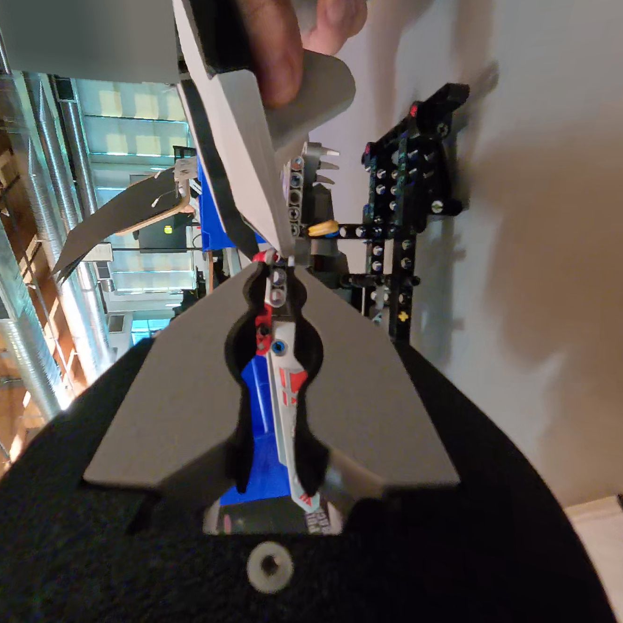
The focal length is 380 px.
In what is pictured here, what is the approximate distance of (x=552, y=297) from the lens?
13.6 cm

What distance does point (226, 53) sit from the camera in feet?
0.39

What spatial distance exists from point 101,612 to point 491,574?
2.02 inches

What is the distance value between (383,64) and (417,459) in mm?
239

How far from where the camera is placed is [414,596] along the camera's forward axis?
0.05m

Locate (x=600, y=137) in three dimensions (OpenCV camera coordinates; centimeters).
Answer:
(8.2, -5.1, 11.9)

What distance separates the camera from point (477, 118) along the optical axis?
0.16m

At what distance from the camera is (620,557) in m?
0.12

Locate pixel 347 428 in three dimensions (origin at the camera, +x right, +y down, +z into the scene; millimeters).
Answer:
(6, 23, 75)

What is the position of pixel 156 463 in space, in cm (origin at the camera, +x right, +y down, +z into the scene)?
(-2.8, 2.7, 6.5)

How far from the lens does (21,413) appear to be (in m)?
4.49

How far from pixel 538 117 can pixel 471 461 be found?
0.407 ft

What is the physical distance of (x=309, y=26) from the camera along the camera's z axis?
16.9cm

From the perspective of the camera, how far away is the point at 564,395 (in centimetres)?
13.5

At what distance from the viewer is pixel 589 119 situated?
4.80 inches

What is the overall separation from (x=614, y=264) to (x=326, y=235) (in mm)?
101
